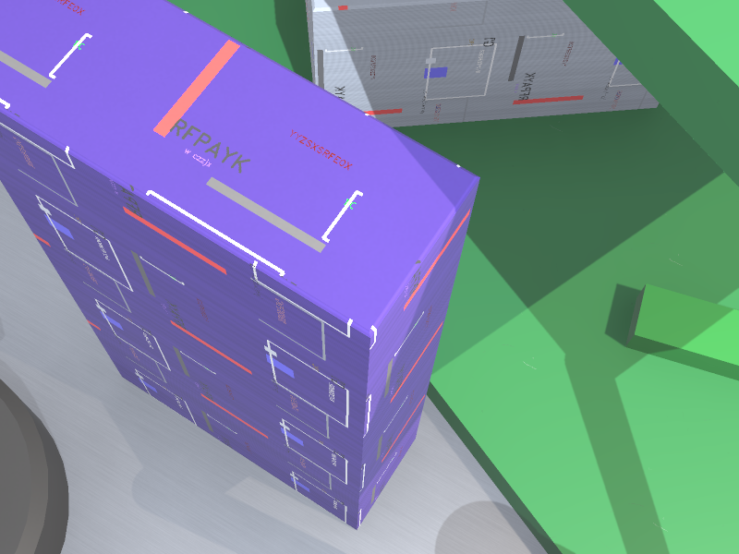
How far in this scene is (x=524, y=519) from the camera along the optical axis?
0.356 metres

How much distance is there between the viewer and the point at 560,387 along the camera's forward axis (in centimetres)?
36.0

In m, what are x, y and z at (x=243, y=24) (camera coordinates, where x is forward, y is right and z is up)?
(0.413, -0.048, 0.097)

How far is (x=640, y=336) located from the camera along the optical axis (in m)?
0.355

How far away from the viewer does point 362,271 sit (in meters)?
0.186

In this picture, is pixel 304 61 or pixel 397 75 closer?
pixel 397 75

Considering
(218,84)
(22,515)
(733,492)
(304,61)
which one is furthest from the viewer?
(304,61)

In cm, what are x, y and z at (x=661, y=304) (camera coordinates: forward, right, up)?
(35.9, 9.7, -0.9)

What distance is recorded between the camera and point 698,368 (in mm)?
364

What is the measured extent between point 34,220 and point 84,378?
131 mm

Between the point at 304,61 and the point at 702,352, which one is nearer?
the point at 702,352

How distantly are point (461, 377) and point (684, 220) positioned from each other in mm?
101

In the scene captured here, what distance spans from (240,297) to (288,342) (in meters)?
0.014

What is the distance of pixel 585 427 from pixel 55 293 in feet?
0.624

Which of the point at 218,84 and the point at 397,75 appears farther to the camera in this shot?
the point at 397,75

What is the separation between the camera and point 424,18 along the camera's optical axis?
337 mm

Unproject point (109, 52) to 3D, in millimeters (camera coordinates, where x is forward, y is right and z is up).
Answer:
(202, -49, 42)

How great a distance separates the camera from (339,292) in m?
0.184

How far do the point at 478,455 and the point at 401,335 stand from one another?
0.158 m

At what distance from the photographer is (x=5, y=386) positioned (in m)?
0.339

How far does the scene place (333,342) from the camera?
7.72 inches

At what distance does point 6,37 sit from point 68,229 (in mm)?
52

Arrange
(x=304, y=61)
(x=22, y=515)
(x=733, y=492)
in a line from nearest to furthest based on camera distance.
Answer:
(x=22, y=515)
(x=733, y=492)
(x=304, y=61)
